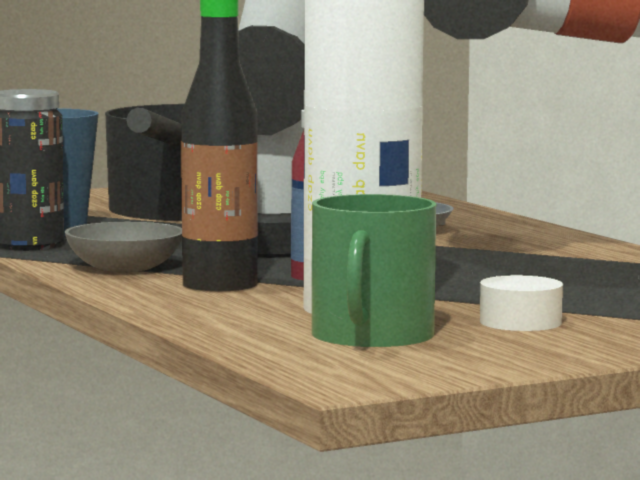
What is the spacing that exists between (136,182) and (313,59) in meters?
0.50

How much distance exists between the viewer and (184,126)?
1.65 metres

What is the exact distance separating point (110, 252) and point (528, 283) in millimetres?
362

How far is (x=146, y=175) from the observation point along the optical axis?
200.7cm

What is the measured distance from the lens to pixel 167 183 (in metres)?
2.00

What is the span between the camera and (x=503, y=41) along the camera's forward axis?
2362 mm

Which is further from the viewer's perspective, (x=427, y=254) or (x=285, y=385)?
(x=427, y=254)

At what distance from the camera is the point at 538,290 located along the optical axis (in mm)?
1521

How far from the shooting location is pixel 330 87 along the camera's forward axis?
1.54 meters

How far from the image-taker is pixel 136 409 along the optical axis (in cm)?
461.2

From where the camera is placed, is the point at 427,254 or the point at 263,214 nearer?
the point at 427,254

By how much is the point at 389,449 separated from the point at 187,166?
2.70 m

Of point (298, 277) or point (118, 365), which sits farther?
point (118, 365)

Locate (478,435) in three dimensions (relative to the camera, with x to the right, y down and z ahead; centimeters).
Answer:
(18.6, 22.9, 247.1)

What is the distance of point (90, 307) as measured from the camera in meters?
1.62

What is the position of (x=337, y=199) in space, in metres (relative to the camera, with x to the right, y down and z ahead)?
(0.013, -0.029, 1.527)

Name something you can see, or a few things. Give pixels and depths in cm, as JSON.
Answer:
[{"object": "jar", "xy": [31, 170], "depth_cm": 181.7}, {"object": "cylinder", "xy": [521, 303], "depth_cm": 152.1}]

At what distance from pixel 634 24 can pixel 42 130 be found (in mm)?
512
